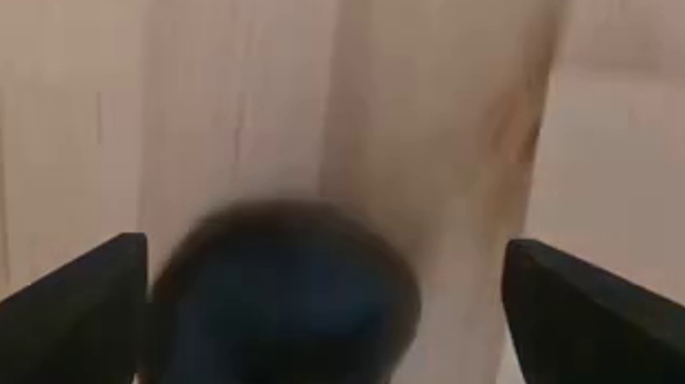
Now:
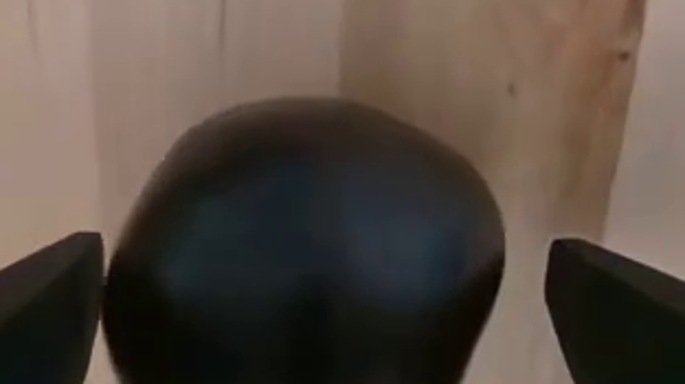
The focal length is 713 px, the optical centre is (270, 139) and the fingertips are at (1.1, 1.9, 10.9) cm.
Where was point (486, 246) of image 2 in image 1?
[406, 313]
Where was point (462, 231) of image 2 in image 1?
[390, 302]
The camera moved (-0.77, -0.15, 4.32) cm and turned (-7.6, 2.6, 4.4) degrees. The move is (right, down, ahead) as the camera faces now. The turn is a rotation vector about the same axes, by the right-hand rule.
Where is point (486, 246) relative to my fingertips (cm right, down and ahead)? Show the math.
Match in image 1: (406, 313)
Lens distortion: small
With the camera's turn undone = (406, 313) rotated by (7.6, -2.6, -4.4) degrees = (379, 205)
Parallax in x = 379 − 486 = -107 px
Pixels from centre = 379 − 270 = 109 px
Depth = (focal length × move right − pixels from centre × move ahead) / parallax = (713 × (-0.77) − 109 × 4.32) / (-107) = (-549.01 − 470.88) / (-107) = -1019.89 / (-107) = 9.5 cm
Right of the camera = (x − centre x) × depth / focal length = (486 − 270) × 9.5 / 713 = 2.9 cm
Down from the camera = (y − centre y) × depth / focal length = (246 − 139) × 9.5 / 713 = 1.4 cm
Offset = (right, down, depth) − fingertips = (2.9, 1.4, 9.5) − (1.1, 1.9, 10.9) = (1.8, -0.5, -1.4) cm
Is that point where the fingertips would close? yes
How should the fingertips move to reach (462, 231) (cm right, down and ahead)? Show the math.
Match in image 1: (390, 302)
Lens distortion: small
With the camera's turn undone = (390, 302) rotated by (7.6, -2.6, -4.4) degrees = (363, 196)
Parallax in x = 363 − 462 = -99 px
Pixels from centre = 363 − 270 = 93 px
Depth = (focal length × move right − pixels from centre × move ahead) / parallax = (713 × (-0.77) − 93 × 4.32) / (-99) = (-549.01 − 401.76) / (-99) = -950.77 / (-99) = 9.6 cm
Right of the camera = (x − centre x) × depth / focal length = (462 − 270) × 9.6 / 713 = 2.6 cm
Down from the camera = (y − centre y) × depth / focal length = (231 − 139) × 9.6 / 713 = 1.2 cm
Offset = (right, down, depth) − fingertips = (2.6, 1.2, 9.6) − (1.1, 1.9, 10.9) = (1.5, -0.7, -1.3) cm
Is that point where the fingertips would close? maybe
